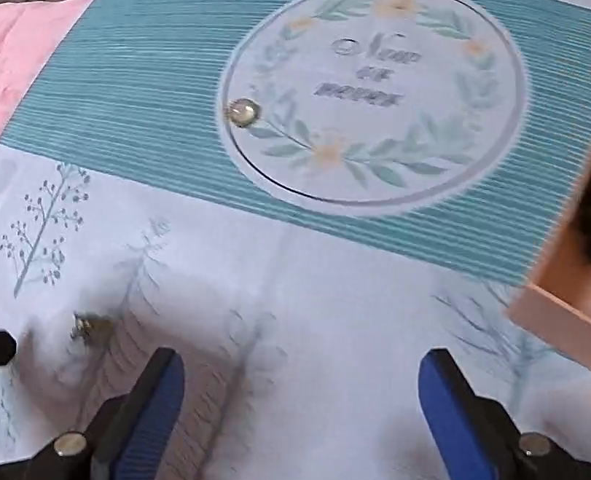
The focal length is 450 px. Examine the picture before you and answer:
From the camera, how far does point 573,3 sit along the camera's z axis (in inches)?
10.04

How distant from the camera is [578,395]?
0.169 meters

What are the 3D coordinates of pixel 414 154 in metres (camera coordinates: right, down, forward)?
(0.066, -0.047, 0.238)

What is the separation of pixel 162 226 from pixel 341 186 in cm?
10.9

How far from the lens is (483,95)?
0.242 metres

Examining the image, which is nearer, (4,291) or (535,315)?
(535,315)

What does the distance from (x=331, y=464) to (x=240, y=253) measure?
0.119m

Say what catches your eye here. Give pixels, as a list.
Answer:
- pink tray [575,297]

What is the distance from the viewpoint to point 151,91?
0.313 m

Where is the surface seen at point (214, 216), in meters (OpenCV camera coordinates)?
(-0.047, -0.013, 0.254)

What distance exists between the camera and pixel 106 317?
0.248 meters

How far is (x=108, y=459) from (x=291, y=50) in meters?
0.283

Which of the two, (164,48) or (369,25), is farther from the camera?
(164,48)

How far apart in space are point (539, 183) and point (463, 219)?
5.0 cm

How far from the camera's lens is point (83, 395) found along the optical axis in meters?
0.232

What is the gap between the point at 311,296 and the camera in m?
0.222

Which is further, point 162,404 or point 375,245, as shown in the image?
point 375,245

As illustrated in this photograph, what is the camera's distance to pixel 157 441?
0.314 feet
